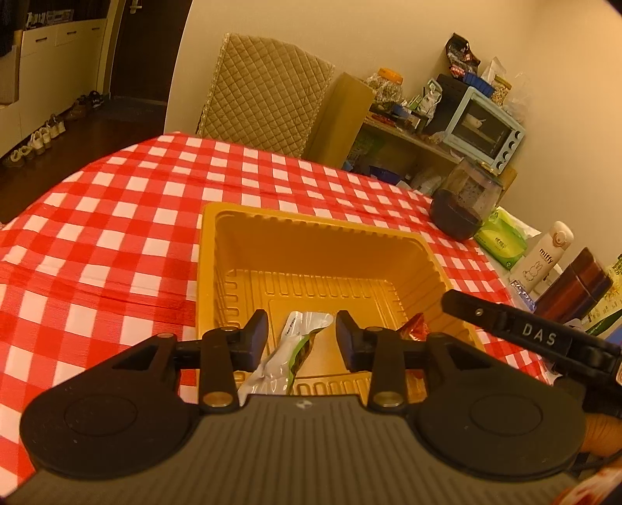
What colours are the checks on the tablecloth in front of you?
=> The tablecloth has red and white checks.
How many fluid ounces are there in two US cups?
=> There are 16 US fluid ounces in two US cups.
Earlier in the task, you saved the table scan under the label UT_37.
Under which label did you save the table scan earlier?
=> The table scan was saved under the label UT_37.
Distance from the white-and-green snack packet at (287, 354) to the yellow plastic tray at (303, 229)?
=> Approximately 5.2 inches
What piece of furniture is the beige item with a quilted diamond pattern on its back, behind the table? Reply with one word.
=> Chair
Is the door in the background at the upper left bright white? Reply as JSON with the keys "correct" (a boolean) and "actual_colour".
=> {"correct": false, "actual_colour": "dark brown"}
